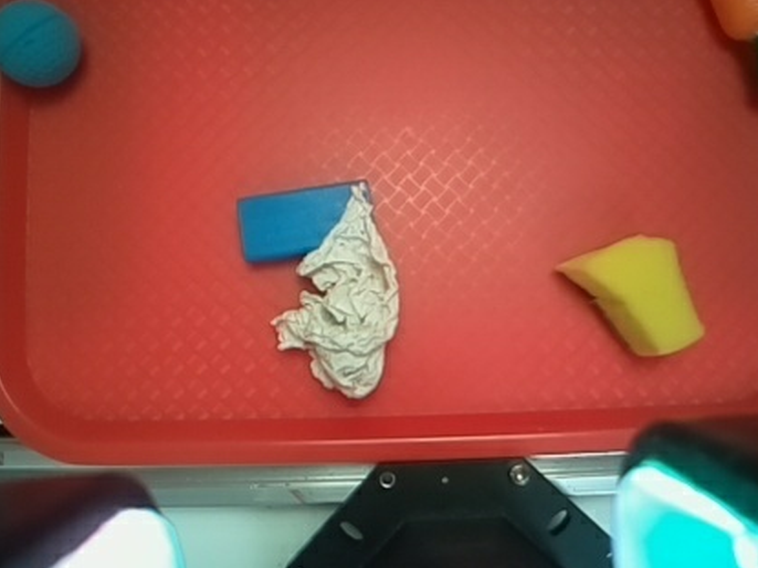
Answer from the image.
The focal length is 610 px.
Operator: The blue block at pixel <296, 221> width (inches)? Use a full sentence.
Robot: The breadth of the blue block at pixel <296, 221> is about 1.2 inches.
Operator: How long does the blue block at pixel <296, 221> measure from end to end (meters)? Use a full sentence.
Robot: The longest visible dimension of the blue block at pixel <296, 221> is 0.046 meters.
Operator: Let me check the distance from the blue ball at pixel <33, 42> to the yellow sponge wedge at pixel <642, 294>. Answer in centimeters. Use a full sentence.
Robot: From the blue ball at pixel <33, 42> to the yellow sponge wedge at pixel <642, 294> it is 29.6 centimeters.
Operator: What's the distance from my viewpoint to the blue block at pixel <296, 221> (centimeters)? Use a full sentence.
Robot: In camera coordinates, the blue block at pixel <296, 221> has a depth of 27.2 centimeters.
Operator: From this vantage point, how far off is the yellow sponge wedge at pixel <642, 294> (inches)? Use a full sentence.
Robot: The depth of the yellow sponge wedge at pixel <642, 294> is 10.6 inches.
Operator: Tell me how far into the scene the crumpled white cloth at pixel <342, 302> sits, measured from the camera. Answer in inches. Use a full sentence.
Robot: Looking through the camera, the crumpled white cloth at pixel <342, 302> is about 10.2 inches away.
